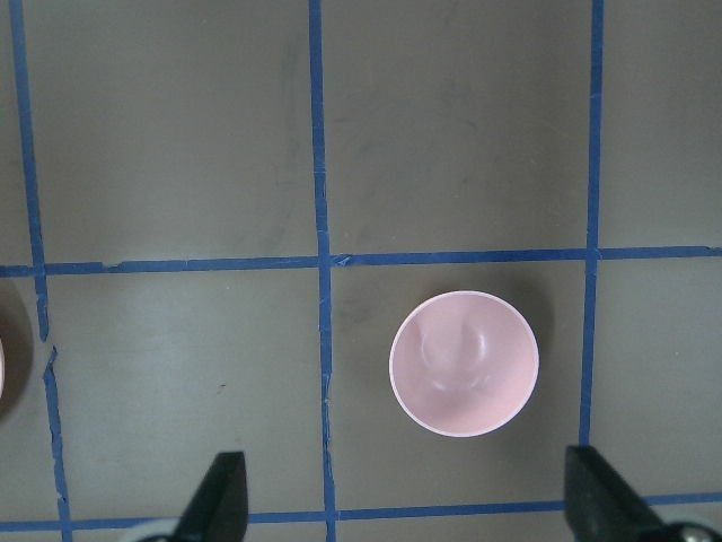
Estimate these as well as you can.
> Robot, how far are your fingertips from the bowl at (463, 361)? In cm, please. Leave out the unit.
31.8
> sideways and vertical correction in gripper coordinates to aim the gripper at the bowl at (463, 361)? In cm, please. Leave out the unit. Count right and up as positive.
[7.4, -5.4]
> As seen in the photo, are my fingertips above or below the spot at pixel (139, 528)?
above
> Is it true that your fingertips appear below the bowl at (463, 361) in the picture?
yes
